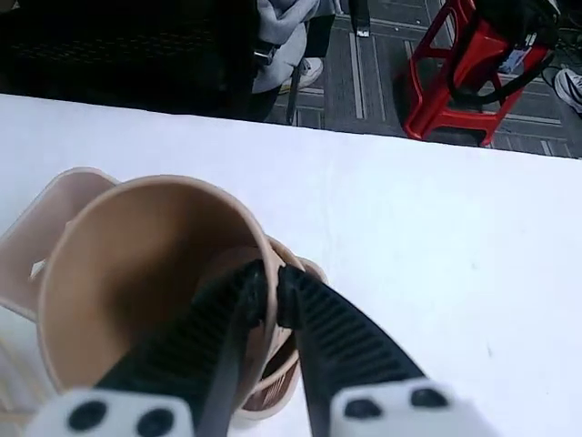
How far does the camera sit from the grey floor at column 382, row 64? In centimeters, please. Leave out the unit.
159
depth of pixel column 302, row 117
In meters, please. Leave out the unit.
1.42
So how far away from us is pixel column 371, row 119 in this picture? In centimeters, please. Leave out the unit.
145
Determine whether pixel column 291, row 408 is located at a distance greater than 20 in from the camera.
No
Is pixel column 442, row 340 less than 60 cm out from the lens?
Yes
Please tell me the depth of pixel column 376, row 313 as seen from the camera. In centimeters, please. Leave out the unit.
35
